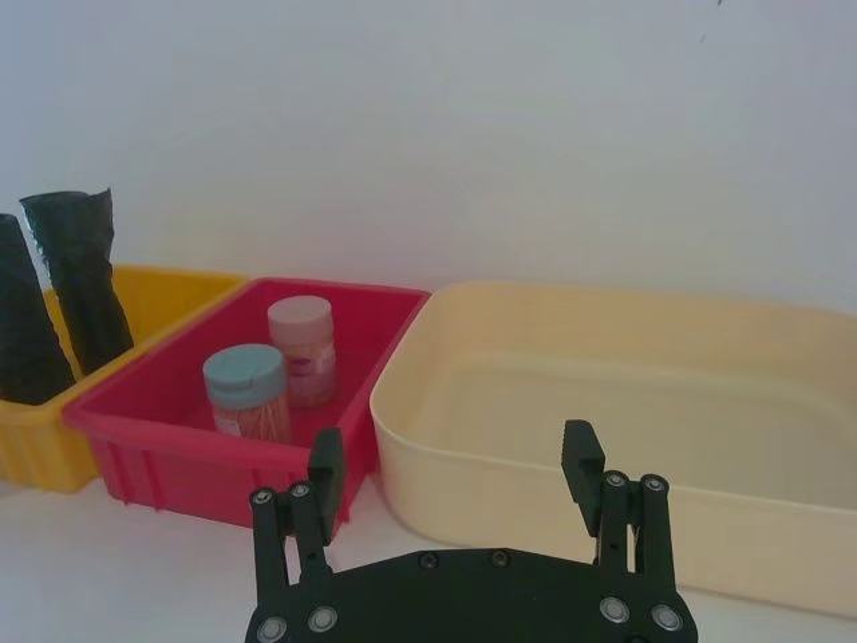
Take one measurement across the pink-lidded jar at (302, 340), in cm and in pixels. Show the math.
Actual size ~ 9.0 cm
Endpoints: (297, 296), (310, 406)
Apparent size = sqrt((310 - 297)**2 + (406 - 296)**2) = 111 px
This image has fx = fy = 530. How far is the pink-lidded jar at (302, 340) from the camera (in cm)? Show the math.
Distance from the camera = focal length * actual size / apparent size = 530 * 9.0 / 111 = 43.0 cm
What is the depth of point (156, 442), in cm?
29.2
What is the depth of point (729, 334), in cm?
46.4
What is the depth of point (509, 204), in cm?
49.5
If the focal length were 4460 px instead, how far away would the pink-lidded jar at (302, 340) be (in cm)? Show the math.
Distance from the camera = focal length * actual size / apparent size = 4460 * 9.0 / 111 = 361.6 cm
